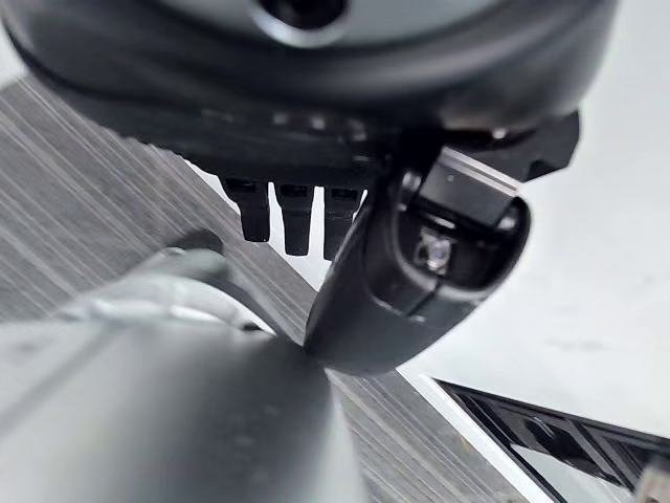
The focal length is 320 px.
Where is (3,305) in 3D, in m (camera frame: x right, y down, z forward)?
(-0.551, 0.066, 0.495)

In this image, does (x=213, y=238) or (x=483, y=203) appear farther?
(x=213, y=238)

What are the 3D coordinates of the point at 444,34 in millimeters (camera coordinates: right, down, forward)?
(13, -31, 43)

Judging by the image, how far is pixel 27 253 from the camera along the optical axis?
510 millimetres

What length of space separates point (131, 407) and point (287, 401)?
0.07 meters

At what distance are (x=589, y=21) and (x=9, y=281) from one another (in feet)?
2.43

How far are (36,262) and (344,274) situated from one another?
671mm

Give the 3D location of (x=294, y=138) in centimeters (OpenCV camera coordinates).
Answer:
(-1.1, -2.4, 6.1)

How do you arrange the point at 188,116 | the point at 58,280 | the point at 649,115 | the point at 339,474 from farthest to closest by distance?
the point at 58,280 > the point at 649,115 > the point at 339,474 > the point at 188,116

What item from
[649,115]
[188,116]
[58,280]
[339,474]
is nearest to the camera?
[188,116]

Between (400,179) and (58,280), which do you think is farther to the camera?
(58,280)

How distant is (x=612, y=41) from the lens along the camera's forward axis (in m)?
0.13

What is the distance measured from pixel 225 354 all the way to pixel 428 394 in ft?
2.14

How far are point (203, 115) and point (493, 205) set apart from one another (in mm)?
56

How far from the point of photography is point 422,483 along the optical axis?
0.70 m

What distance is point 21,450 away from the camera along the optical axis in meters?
0.12

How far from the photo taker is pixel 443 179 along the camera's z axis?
0.06 meters

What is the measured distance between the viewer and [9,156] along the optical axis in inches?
20.21

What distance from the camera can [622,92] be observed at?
13.9 cm

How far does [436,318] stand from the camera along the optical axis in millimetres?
66

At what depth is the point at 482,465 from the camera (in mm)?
748

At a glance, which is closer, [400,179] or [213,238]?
[400,179]

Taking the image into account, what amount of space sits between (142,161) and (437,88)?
65.7 cm
